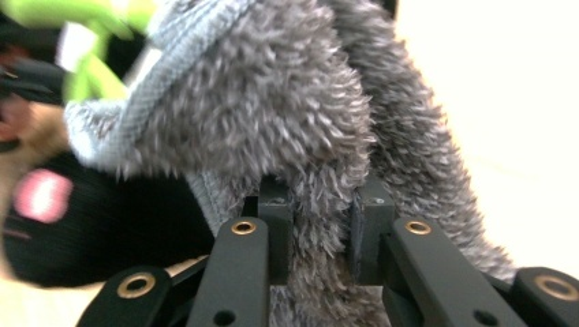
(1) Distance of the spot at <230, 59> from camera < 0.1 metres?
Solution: Yes.
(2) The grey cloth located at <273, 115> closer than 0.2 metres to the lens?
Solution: Yes.
